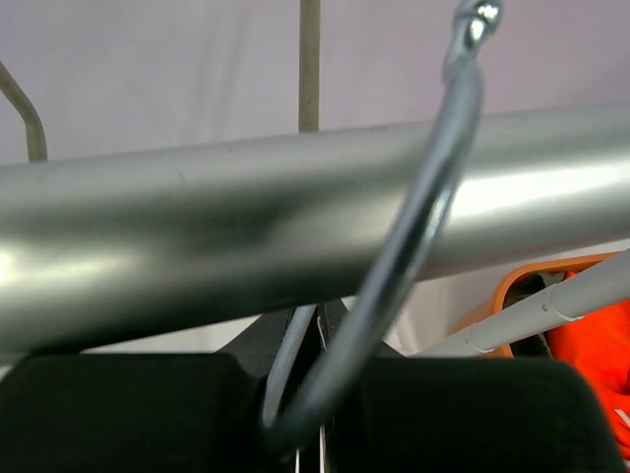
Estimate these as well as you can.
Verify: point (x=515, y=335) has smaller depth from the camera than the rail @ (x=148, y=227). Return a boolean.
False
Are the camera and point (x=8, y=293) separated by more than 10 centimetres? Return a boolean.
False
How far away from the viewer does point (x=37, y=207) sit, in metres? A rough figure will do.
0.06 metres.
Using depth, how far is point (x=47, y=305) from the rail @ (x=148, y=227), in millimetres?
21 millimetres.
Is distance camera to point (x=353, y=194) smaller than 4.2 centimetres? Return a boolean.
False
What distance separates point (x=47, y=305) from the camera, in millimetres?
63 millimetres.
